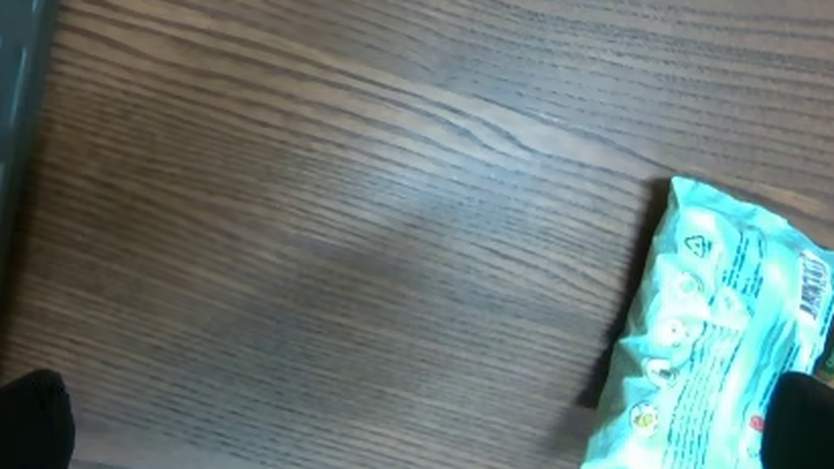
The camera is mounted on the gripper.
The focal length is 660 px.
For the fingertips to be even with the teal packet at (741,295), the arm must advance 13.3 centimeters.
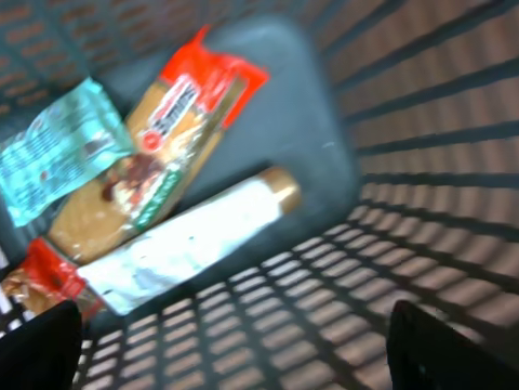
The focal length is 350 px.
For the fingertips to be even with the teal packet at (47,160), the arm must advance 22.1 centimeters.
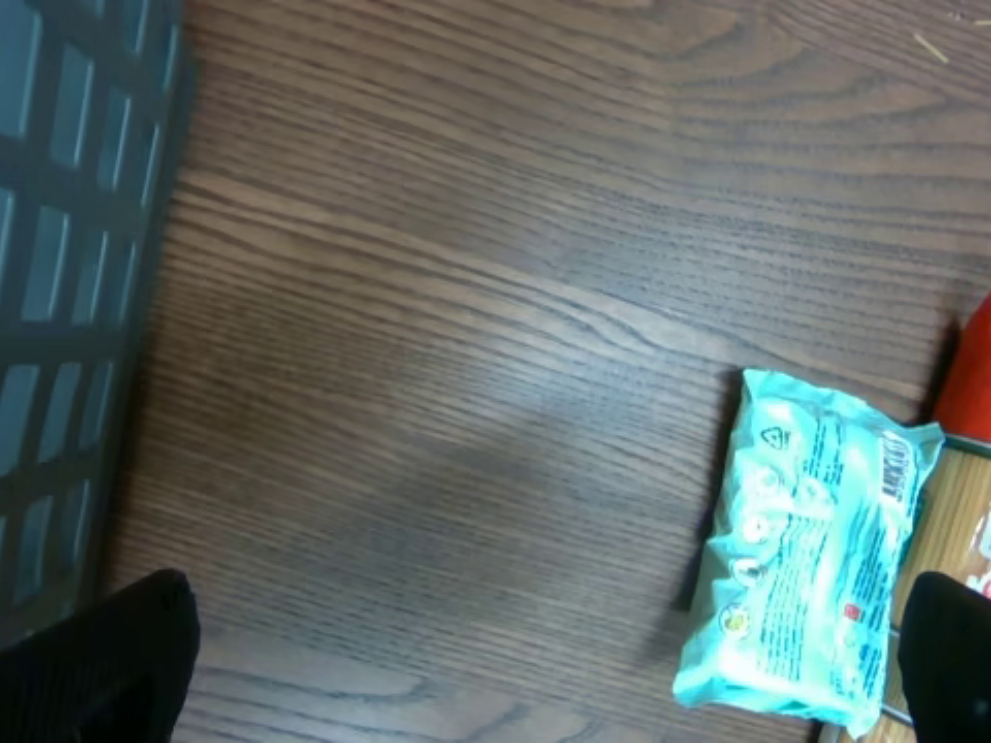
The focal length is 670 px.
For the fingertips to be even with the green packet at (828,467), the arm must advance 13.9 centimeters.
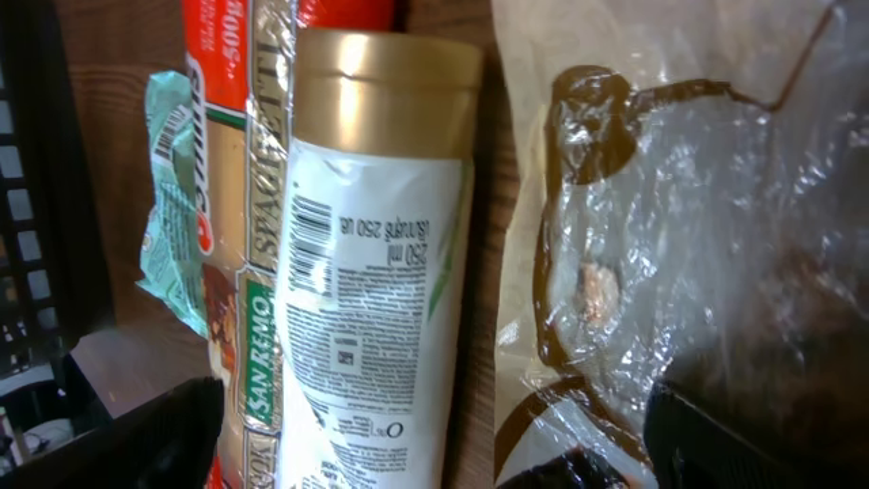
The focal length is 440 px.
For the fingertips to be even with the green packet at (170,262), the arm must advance 13.0 centimeters.
